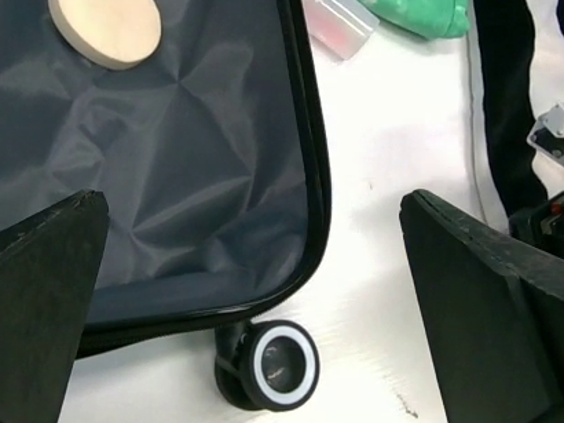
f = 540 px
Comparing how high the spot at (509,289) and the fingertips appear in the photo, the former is lower.
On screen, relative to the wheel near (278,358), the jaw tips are higher.
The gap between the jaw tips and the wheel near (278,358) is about 22.9 centimeters.
